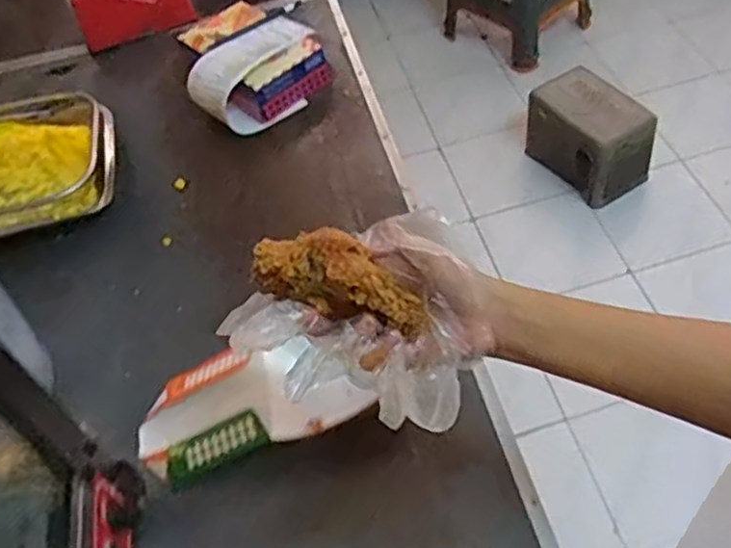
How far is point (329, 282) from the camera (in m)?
0.402
